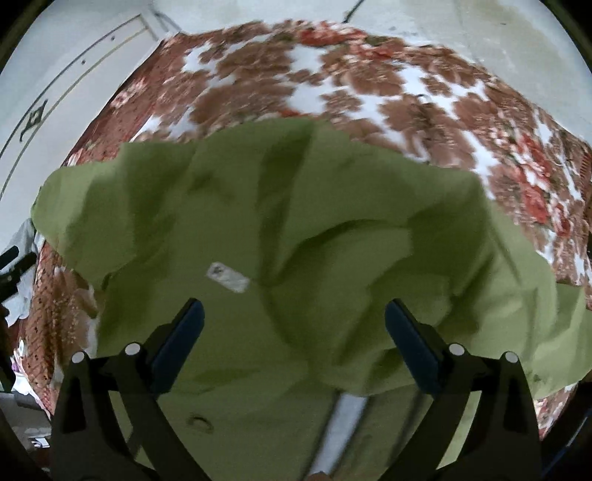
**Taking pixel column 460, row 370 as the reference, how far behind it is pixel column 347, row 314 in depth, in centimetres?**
16.2 cm

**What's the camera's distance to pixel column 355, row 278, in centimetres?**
22.7 cm

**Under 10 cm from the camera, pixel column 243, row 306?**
no

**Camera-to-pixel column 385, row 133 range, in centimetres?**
33.7 cm

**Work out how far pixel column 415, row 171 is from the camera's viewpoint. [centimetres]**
24.1 cm

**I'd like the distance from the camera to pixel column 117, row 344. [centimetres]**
21.8 cm

